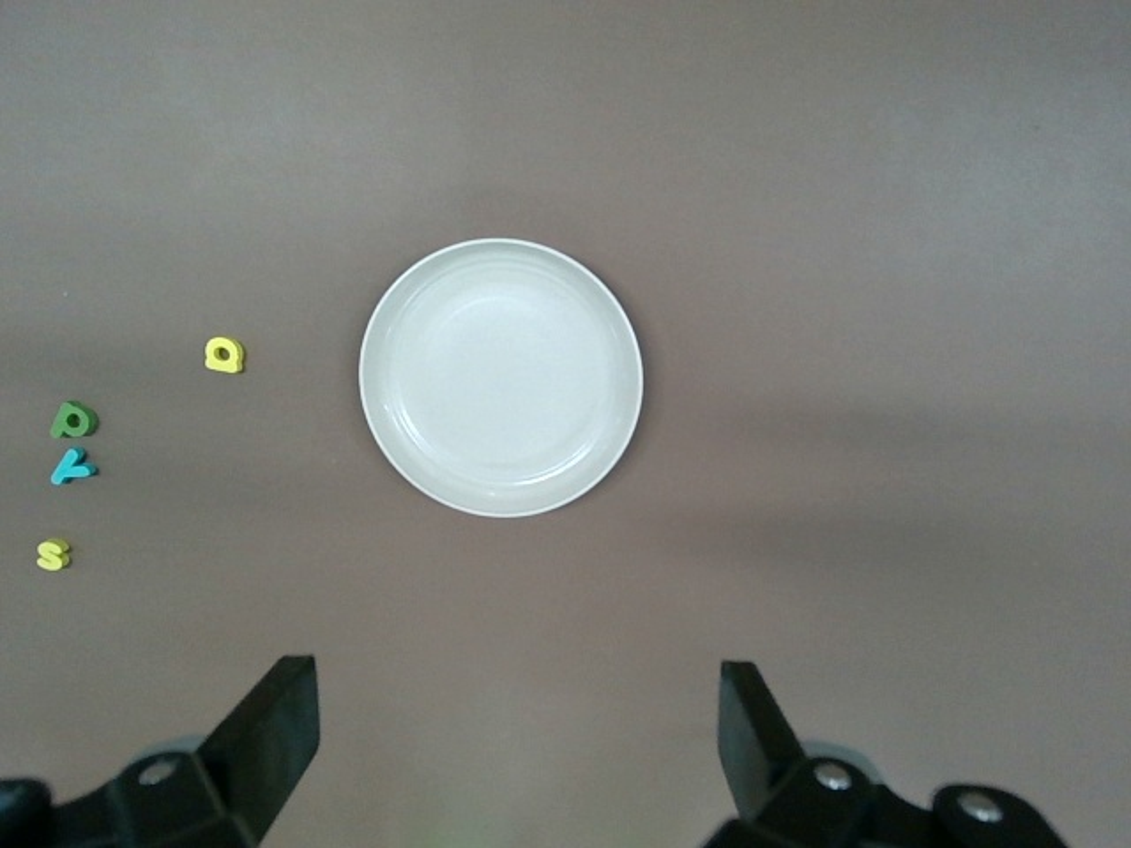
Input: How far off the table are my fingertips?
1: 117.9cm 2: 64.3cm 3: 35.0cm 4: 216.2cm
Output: 3
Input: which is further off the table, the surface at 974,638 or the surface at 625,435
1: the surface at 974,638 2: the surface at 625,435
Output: 2
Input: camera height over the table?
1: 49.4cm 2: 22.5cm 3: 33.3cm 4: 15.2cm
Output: 1
